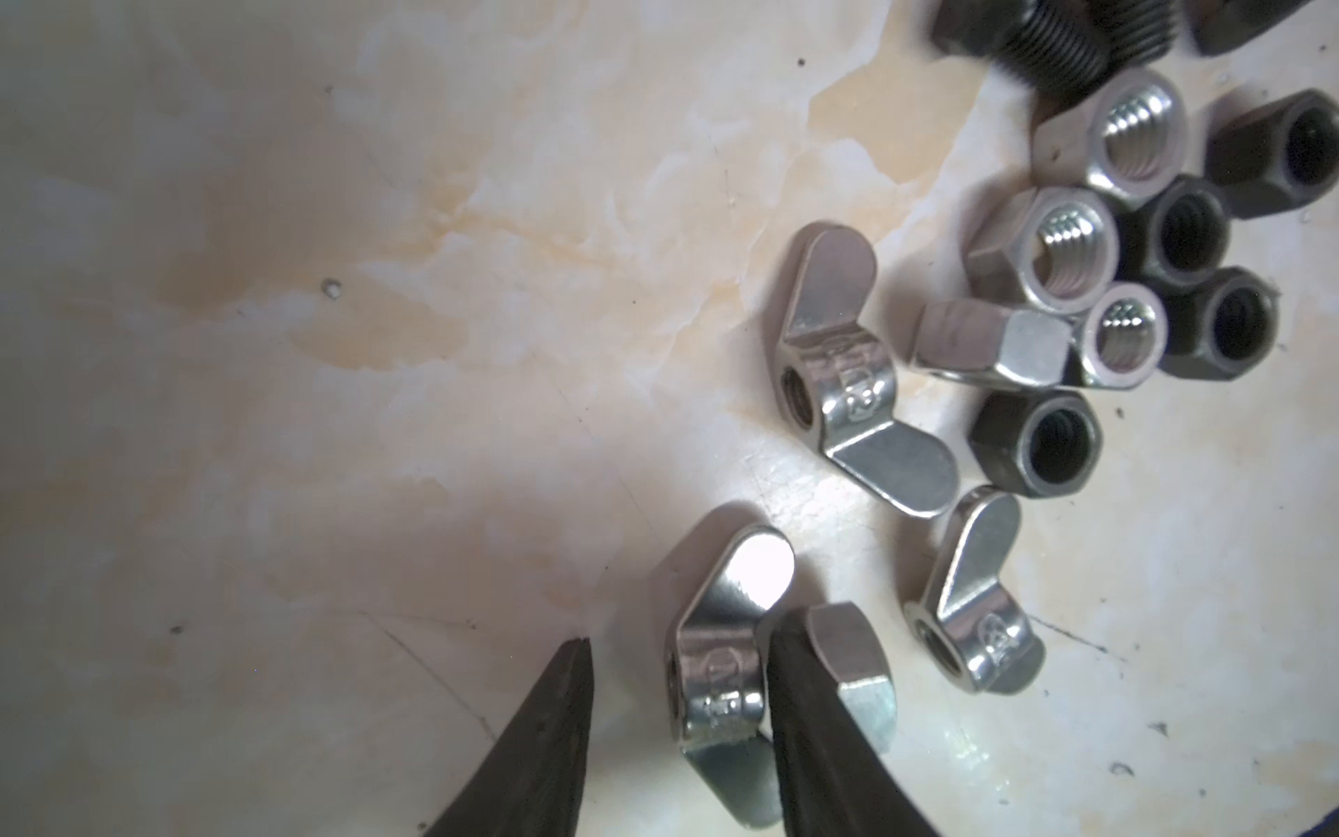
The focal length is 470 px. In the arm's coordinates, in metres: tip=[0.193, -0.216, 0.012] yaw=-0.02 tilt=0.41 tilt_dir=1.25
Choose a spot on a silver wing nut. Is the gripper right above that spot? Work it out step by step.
Silver wing nut: pixel (713, 674)
Spot straight below the gripper: (672, 669)
Gap right in the picture ≈ 0.007 m
Gap up in the picture ≈ 0.003 m
Picture right, in the arm's axes = (cos(yaw), sin(yaw)) = (cos(-0.02), sin(-0.02)) = (1.000, -0.020)
Picture up, in the arm's axes = (-sin(yaw), cos(yaw)) = (0.020, 1.000)
Move = gap right · picture right + gap up · picture up = 0.007 · (1.000, -0.020) + 0.003 · (0.020, 1.000) = (0.007, 0.003) m
Goal = tip + move = (0.193, -0.216) + (0.007, 0.003) = (0.200, -0.213) m
Distance to move = √(0.007² + 0.003²) = 0.008 m
Lined up (within 0.02 m)? 0.008 < 0.02, so yes
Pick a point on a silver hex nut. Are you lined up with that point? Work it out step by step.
Silver hex nut: pixel (855, 667)
Spot straight below the gripper: (672, 669)
Gap right in the picture ≈ 0.033 m
Gap up in the picture ≈ 0.006 m
Picture right, in the arm's axes = (cos(yaw), sin(yaw)) = (cos(-0.02), sin(-0.02)) = (1.000, -0.020)
Picture up, in the arm's axes = (-sin(yaw), cos(yaw)) = (0.020, 1.000)
Move = gap right · picture right + gap up · picture up = 0.033 · (1.000, -0.020) + 0.006 · (0.020, 1.000) = (0.033, 0.005) m
Goal = tip + move = (0.193, -0.216) + (0.033, 0.005) = (0.226, -0.211) m
Distance to move = √(0.033² + 0.005²) = 0.033 m
Lined up (within 0.02 m)? 0.033 ≥ 0.02, so no
